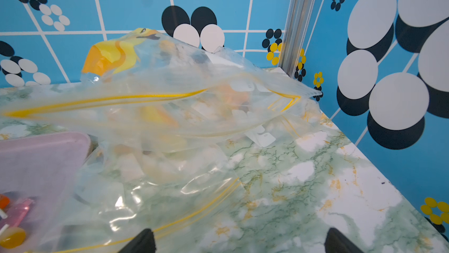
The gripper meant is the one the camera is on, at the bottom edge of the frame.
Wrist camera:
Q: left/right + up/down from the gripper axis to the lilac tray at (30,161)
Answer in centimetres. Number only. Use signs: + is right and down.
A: [-24.1, 2.8]
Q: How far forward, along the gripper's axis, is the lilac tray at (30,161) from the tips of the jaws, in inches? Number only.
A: 4.3
